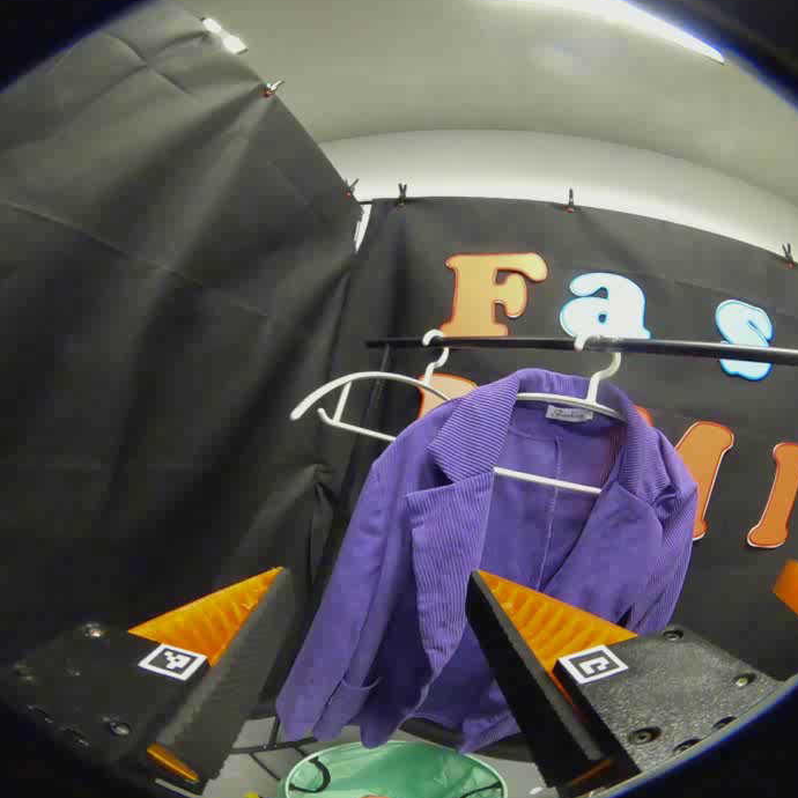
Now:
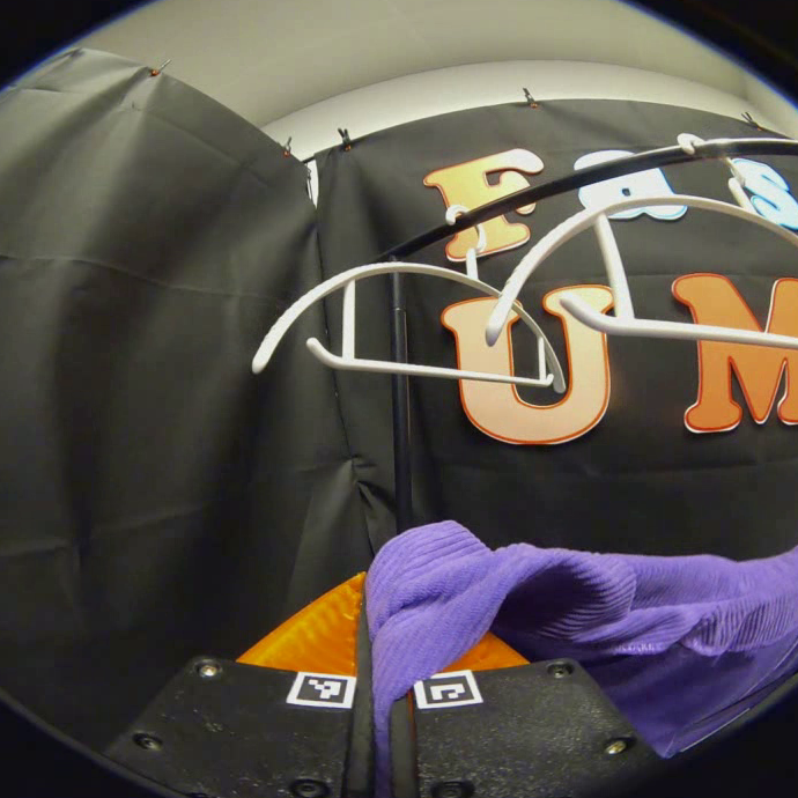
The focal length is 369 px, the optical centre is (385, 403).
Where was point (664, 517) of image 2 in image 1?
hidden
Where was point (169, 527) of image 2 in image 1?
[176, 476]
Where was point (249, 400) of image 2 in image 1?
[259, 401]
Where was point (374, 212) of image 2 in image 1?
[399, 274]
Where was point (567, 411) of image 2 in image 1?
hidden
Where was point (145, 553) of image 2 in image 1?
[154, 489]
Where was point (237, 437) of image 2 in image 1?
[241, 425]
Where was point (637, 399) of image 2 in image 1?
hidden
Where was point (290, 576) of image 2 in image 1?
[240, 542]
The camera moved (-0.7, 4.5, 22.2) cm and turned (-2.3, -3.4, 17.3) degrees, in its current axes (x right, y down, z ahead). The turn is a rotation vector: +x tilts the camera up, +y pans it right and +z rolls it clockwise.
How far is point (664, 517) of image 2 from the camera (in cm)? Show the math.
In image 1: hidden, so can't triangulate
Estimated depth ~ 46.7 cm
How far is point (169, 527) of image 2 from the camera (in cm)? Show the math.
In image 1: (176, 476)
Lens distortion: too large to triangulate
Estimated depth ~ 40.9 cm
